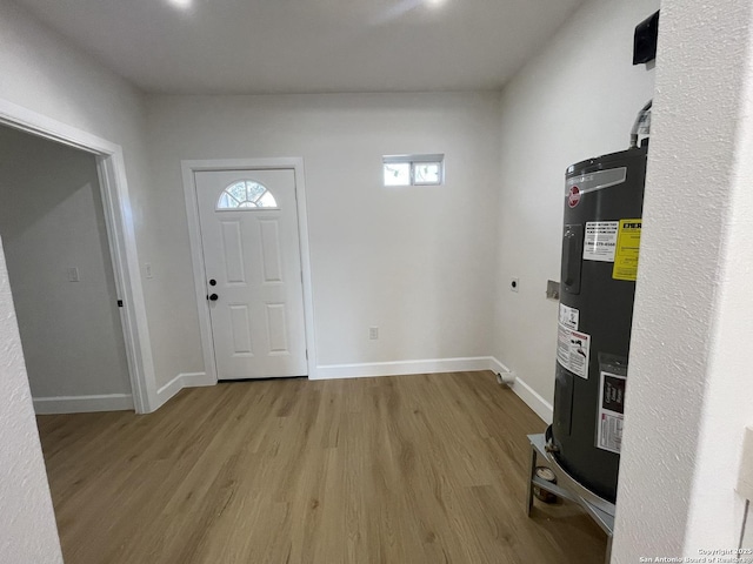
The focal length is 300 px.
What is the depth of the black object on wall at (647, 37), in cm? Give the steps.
Edge pixels: (649, 15), (645, 64)
True size: about 20.8 cm
Size in the image = sqrt((649 - 645)^2 + (64 - 15)^2) = 49 px
Distance = focal length * true size / size in the image = 300 * 20.8 / 49 = 127.3 cm
